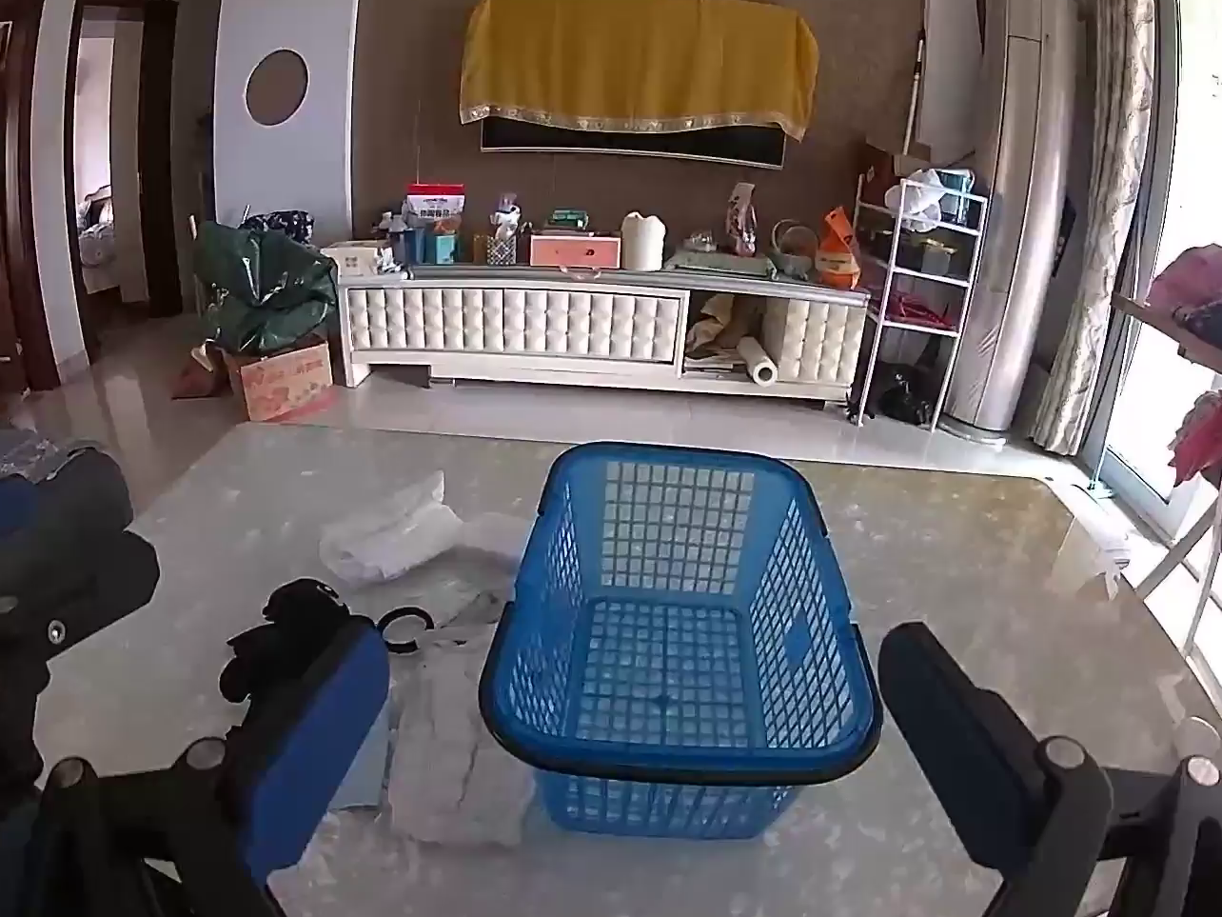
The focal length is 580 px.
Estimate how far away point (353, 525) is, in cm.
48.8
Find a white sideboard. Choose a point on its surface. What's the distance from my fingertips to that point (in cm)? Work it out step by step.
Where the fingertips would meet: pixel (635, 626), depth ≈ 12.9 cm
White sideboard: pixel (507, 324), depth ≈ 179.8 cm
Ahead = object depth − fingertip depth = 179.8 − 12.9 = 166.9 cm
Right of the fingertips ≈ -39.5 cm
Down from the fingertips ≈ -49.2 cm
Distance = √(ahead² + right² + down²) = √(166.9² + (-39.5)² + (-49.2)²) = 178.4 cm
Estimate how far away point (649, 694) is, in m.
0.387
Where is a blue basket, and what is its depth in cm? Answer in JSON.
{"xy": [677, 667], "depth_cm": 41.1}
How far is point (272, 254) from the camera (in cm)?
152.3
